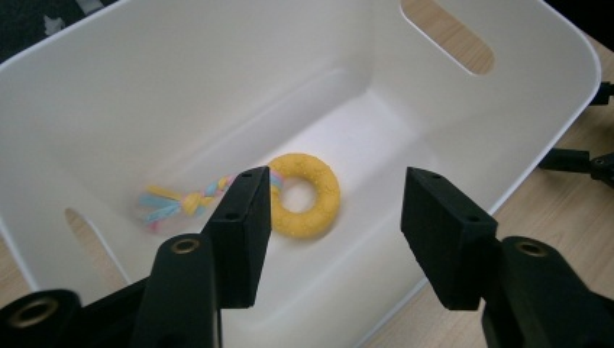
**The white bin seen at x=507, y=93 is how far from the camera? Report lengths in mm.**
The white bin seen at x=507, y=93 appears at a camera distance of 212 millimeters.

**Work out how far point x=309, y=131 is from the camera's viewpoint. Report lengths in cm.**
Point x=309, y=131 has a depth from the camera of 29.5 centimeters.

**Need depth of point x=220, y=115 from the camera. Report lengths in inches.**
Seen from the camera, point x=220, y=115 lies at a depth of 10.4 inches.

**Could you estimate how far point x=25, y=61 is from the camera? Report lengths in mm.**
The depth of point x=25, y=61 is 135 millimeters.

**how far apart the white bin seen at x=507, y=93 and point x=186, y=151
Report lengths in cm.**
The 3D distance between the white bin seen at x=507, y=93 and point x=186, y=151 comes to 24.6 centimeters.

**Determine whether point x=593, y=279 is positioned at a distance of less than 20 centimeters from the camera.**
no

